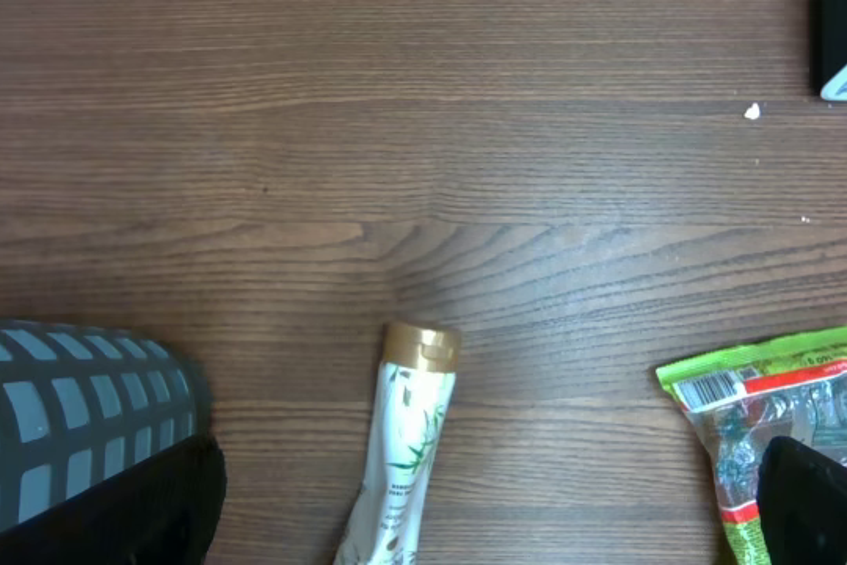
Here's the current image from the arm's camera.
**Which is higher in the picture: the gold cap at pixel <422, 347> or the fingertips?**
The gold cap at pixel <422, 347>.

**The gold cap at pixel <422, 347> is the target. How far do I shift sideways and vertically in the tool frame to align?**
Left by 3.7 centimeters, then down by 9.5 centimeters.

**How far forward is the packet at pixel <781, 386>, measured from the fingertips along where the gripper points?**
19.6 centimeters.

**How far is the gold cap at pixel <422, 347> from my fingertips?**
21.0 centimeters.

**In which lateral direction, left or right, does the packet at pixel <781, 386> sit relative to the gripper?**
Right.

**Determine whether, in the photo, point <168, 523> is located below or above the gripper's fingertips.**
Below.

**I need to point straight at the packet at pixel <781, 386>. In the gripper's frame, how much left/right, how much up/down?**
Right by 19.3 centimeters, then down by 13.3 centimeters.

